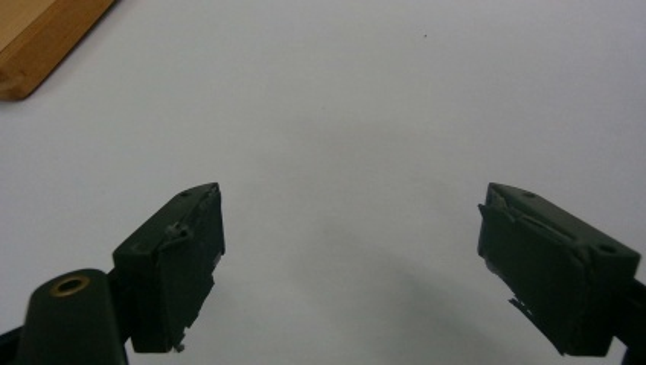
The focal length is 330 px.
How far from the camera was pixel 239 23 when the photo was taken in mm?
227

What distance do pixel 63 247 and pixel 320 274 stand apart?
0.110m

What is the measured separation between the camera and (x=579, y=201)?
0.467ft

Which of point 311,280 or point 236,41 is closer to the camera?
point 311,280

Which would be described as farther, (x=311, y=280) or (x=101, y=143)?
(x=101, y=143)

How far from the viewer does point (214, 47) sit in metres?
0.213

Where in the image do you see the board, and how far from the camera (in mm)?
[37, 40], 189 mm

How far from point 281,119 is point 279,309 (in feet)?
0.316

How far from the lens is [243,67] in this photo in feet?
0.657

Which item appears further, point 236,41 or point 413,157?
point 236,41

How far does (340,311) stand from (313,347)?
16mm

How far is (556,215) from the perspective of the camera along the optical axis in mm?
73

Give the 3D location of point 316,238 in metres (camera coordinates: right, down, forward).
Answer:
(-0.003, 0.023, 0.137)

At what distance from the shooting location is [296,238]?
0.450ft

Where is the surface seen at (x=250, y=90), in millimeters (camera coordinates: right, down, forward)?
(-41, -52, 188)

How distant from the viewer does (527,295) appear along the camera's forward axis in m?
0.076

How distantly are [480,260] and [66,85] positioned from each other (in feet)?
0.797

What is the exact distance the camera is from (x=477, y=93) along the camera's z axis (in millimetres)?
180
